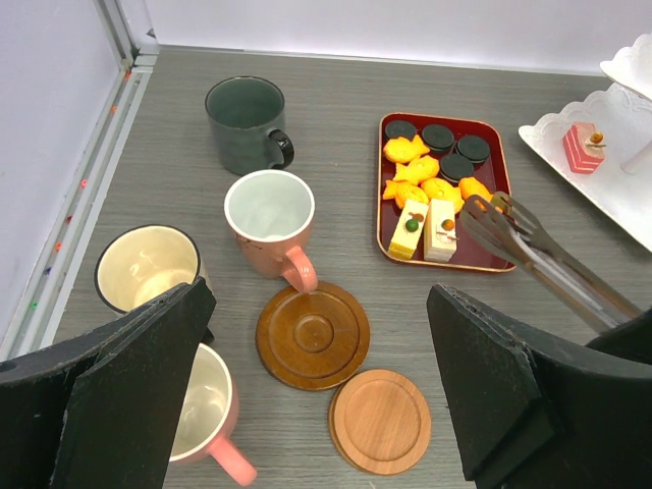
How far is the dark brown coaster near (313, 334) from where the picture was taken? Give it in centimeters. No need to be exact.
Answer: It's about 39 centimeters away.
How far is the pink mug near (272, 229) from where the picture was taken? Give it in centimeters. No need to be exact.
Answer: It's about 44 centimeters away.
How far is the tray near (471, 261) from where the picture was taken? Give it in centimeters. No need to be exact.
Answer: It's about 46 centimeters away.
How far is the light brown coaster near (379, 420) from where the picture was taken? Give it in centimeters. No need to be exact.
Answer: It's about 36 centimeters away.
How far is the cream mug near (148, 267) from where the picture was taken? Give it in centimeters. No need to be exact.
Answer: It's about 39 centimeters away.
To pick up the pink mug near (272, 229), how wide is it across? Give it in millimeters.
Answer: I'd put it at 68 millimeters.
